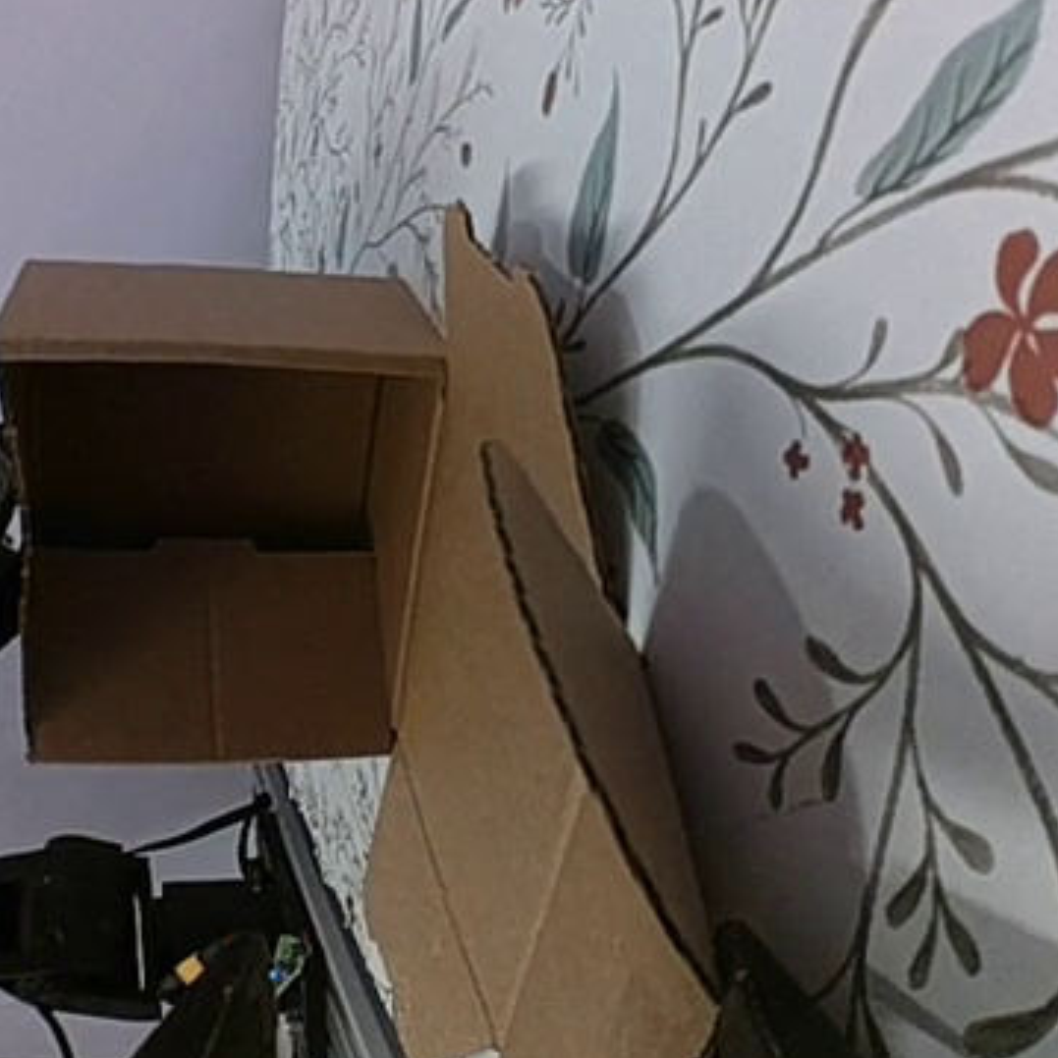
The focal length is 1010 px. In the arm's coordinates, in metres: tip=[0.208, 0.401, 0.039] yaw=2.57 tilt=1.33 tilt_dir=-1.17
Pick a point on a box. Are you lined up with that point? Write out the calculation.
Box: pixel (222, 431)
Spot straight below the gripper: (748, 931)
Error right in the picture ≈ -0.163 m
Error up in the picture ≈ 0.084 m
Picture right, in the arm's axes = (cos(yaw), sin(yaw)) = (cos(2.57), sin(2.57)) = (-0.841, 0.541)
Picture up, in the arm's axes = (-sin(yaw), cos(yaw)) = (-0.541, -0.841)
Move = error right · picture right + error up · picture up = -0.163 · (-0.841, 0.541) + 0.084 · (-0.541, -0.841) = (0.092, -0.159) m
New position = tip + move = (0.208, 0.401) + (0.092, -0.159) = (0.300, 0.242) m
Length of the move = √(0.092² + (-0.159)²) = 0.184 m
Lined up (within 0.02 m)? 0.184 ≥ 0.02, so no
